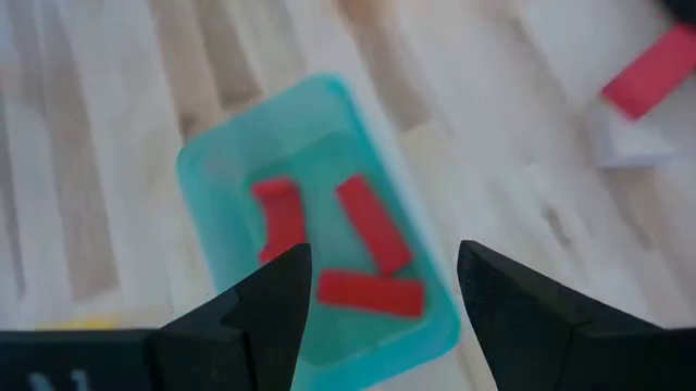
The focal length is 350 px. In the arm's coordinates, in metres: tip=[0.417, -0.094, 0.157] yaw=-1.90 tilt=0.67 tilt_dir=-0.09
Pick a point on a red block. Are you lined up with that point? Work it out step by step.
Red block: at (383, 294)
Spot straight below the gripper: (407, 280)
Error right in the image ≈ -0.017 m
Error up in the image ≈ -0.010 m
Image right, in the arm's axes = (cos(yaw), sin(yaw)) = (cos(-1.90), sin(-1.90)) = (-0.323, -0.946)
Image up, in the arm's axes = (-sin(yaw), cos(yaw)) = (0.946, -0.323)
Move = error right × image right + error up × image up = -0.017 × (-0.323, -0.946) + (-0.010) × (0.946, -0.323) = (-0.004, 0.019) m
New position = tip + move = (0.417, -0.094) + (-0.004, 0.019) = (0.413, -0.075) m
Length of the move = √((-0.004)² + 0.019²) = 0.019 m
Lined up (within 0.02 m)? 0.019 < 0.02, so yes
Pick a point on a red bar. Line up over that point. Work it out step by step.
Red bar: at (658, 71)
Spot straight below the gripper: (407, 280)
Error right in the image ≈ 0.168 m
Error up in the image ≈ 0.129 m
Image right, in the arm's axes = (cos(yaw), sin(yaw)) = (cos(-1.90), sin(-1.90)) = (-0.323, -0.946)
Image up, in the arm's axes = (-sin(yaw), cos(yaw)) = (0.946, -0.323)
Move = error right × image right + error up × image up = 0.168 × (-0.323, -0.946) + 0.129 × (0.946, -0.323) = (0.068, -0.201) m
New position = tip + move = (0.417, -0.094) + (0.068, -0.201) = (0.485, -0.295) m
Length of the move = √(0.068² + (-0.201)²) = 0.212 m
Already lined up (within 0.02 m)? 0.212 ≥ 0.02, so no
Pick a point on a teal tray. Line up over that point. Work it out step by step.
Teal tray: at (298, 139)
Spot straight below the gripper: (407, 280)
Error right in the image ≈ -0.083 m
Error up in the image ≈ 0.111 m
Image right, in the arm's axes = (cos(yaw), sin(yaw)) = (cos(-1.90), sin(-1.90)) = (-0.323, -0.946)
Image up, in the arm's axes = (-sin(yaw), cos(yaw)) = (0.946, -0.323)
Move = error right × image right + error up × image up = -0.083 × (-0.323, -0.946) + 0.111 × (0.946, -0.323) = (0.132, 0.043) m
New position = tip + move = (0.417, -0.094) + (0.132, 0.043) = (0.549, -0.051) m
Length of the move = √(0.132² + 0.043²) = 0.139 m
Already lined up (within 0.02 m)? 0.139 ≥ 0.02, so no
